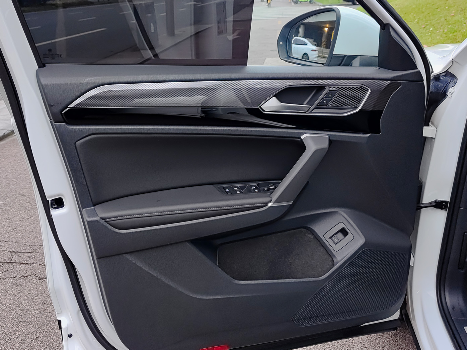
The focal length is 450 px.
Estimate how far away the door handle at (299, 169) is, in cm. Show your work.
Edges: (318, 134), (282, 204)
Real size ≈ 19.4 cm
Apparent size = √((318 - 282)² + (204 - 134)²) = 79 px
Depth = focal length × real size / apparent size = 450 × 19.4 / 79 = 110.5 cm
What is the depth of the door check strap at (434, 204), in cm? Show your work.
Edges: (416, 205), (448, 204)
Real size ≈ 9.6 cm
Apparent size = √((448 - 416)² + (205 - 204)²) = 32 px
Depth = focal length × real size / apparent size = 450 × 9.6 / 32 = 135.0 cm
